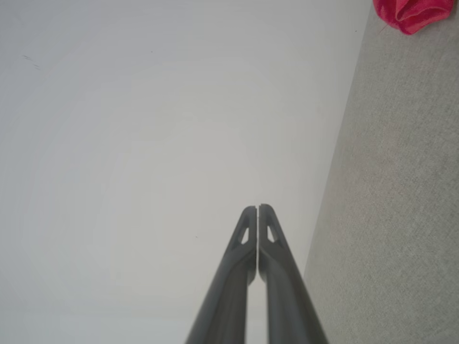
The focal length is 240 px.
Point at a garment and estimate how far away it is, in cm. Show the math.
Location: (412, 13)
Edge pixels: (379, 17), (447, 17)
Apparent size = 447 - 379 = 68 px
True size ≈ 4.9 cm
Distance from the camera = focal length * true size / apparent size = 240 * 4.9 / 68 = 17.3 cm
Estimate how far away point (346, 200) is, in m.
0.339
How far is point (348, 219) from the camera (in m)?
0.329
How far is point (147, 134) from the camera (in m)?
0.504
